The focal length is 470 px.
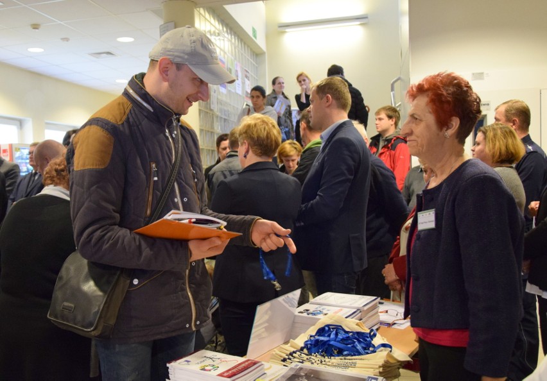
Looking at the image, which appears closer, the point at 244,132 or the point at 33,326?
the point at 33,326

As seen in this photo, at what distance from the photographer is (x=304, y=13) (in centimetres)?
930

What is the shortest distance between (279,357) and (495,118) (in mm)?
3075

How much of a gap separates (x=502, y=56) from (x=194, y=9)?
3.61m

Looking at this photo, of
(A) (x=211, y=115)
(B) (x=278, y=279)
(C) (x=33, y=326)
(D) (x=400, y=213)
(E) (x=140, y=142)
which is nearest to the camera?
(E) (x=140, y=142)

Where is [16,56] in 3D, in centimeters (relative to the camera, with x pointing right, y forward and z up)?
(-455, 832, 237)

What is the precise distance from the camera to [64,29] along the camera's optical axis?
269 inches

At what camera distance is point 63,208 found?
2111mm

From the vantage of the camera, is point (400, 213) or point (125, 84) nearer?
point (400, 213)

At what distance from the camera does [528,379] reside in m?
1.34

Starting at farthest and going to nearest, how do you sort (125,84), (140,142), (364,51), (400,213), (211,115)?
1. (125,84)
2. (364,51)
3. (211,115)
4. (400,213)
5. (140,142)

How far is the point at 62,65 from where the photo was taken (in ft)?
29.9

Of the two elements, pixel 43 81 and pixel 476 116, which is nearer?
pixel 476 116

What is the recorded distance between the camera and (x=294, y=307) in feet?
6.58

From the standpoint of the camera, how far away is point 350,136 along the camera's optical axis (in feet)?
8.77

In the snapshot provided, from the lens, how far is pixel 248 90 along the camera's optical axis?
28.3ft

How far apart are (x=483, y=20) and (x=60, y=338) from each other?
529 centimetres

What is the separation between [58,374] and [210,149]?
460 cm

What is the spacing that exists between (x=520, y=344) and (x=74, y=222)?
1599 millimetres

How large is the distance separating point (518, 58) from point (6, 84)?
8.68m

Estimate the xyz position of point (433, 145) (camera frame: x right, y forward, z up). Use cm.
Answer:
(52, 154, 15)

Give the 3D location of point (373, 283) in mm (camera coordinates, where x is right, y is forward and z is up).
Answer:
(676, 3160, -628)

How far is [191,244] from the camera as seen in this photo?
55.9 inches
